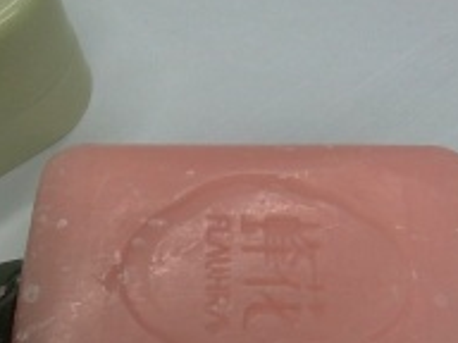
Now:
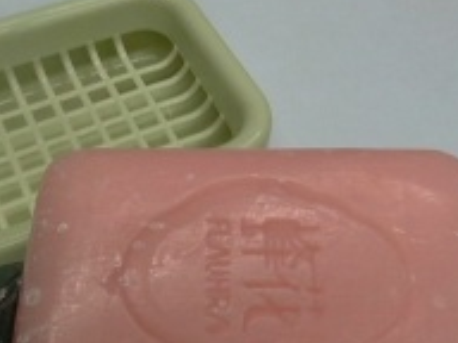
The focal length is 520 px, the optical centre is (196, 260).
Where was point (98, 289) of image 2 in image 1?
moved
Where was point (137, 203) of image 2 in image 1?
moved
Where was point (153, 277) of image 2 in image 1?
moved
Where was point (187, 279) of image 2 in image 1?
moved
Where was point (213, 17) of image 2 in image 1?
out of view
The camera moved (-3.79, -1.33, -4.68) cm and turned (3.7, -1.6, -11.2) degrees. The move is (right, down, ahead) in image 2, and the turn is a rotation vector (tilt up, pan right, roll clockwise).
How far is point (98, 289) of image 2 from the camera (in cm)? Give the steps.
Match in image 1: it moved, so can't triangulate
Depth by eye: about 7.6 cm
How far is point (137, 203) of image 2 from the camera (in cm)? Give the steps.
Match in image 1: it moved, so can't triangulate
Depth by eye: about 8.2 cm
